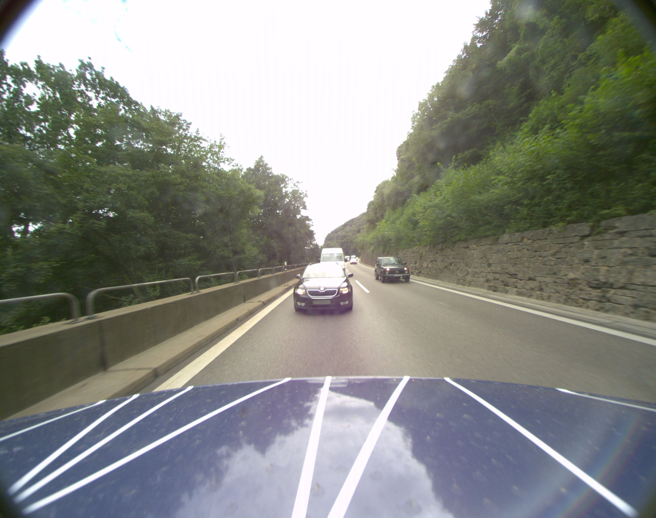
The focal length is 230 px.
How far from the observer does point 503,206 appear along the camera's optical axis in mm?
8994

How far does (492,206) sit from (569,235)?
138 inches

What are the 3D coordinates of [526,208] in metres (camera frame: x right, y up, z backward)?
(6.66, 1.78, -7.78)

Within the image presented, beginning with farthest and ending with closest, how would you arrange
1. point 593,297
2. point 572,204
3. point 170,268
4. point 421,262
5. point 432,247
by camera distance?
point 421,262
point 432,247
point 170,268
point 572,204
point 593,297

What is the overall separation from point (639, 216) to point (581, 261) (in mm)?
1381

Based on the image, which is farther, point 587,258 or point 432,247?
point 432,247

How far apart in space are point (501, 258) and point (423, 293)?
131 inches

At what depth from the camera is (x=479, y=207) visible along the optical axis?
33.4ft

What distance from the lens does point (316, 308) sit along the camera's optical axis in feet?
20.2

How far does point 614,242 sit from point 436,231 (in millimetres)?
9697

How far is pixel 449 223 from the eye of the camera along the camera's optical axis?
12478 millimetres

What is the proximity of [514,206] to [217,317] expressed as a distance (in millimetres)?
10996

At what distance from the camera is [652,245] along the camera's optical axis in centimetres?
474

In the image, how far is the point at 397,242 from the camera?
24756mm

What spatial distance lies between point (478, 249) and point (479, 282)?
5.27ft

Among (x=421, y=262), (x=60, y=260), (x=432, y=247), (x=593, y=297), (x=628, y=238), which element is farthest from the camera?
(x=421, y=262)

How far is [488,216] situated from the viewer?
9880 millimetres

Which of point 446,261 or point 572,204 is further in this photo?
point 446,261

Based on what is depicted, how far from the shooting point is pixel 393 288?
12.7 meters

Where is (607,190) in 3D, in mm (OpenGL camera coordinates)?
(7030, 1798, -5832)

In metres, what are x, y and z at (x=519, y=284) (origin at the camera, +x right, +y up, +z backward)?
(6.45, -0.79, -7.79)

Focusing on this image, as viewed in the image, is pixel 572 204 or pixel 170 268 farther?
pixel 170 268

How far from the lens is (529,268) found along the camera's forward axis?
297 inches
